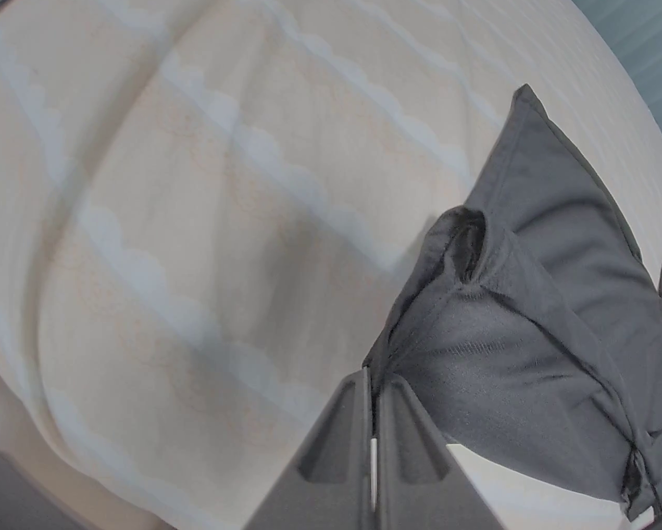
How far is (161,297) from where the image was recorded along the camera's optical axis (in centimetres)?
10.4

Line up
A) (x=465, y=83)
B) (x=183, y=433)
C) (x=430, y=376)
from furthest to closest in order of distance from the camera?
(x=465, y=83), (x=430, y=376), (x=183, y=433)

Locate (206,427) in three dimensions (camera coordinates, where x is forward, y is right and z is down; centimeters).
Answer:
(10.2, -5.3, 6.8)

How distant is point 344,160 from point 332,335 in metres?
0.086

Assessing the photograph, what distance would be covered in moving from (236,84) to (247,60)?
0.76 inches

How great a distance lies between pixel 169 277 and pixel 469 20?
13.31 inches

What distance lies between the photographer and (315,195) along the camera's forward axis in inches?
4.99

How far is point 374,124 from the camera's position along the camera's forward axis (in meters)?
0.140

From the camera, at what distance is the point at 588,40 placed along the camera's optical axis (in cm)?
34.9

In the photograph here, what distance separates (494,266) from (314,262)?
0.091 meters

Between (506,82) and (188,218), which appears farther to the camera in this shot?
(506,82)

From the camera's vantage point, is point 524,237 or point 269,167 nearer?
point 269,167

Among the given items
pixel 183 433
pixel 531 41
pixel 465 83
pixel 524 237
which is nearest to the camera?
pixel 183 433

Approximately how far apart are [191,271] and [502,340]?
0.156 meters

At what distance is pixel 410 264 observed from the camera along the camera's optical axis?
0.440 ft

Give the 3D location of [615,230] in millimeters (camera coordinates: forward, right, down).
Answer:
(174, 274, -27)

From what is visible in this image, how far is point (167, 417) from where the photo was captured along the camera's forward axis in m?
0.098

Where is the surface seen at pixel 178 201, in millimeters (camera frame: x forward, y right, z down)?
(110, -67, -26)

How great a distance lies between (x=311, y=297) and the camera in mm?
121

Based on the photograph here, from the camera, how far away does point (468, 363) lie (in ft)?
0.405

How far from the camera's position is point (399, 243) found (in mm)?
134

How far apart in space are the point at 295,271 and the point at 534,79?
31.7 centimetres

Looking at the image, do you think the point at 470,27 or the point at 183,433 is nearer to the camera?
the point at 183,433
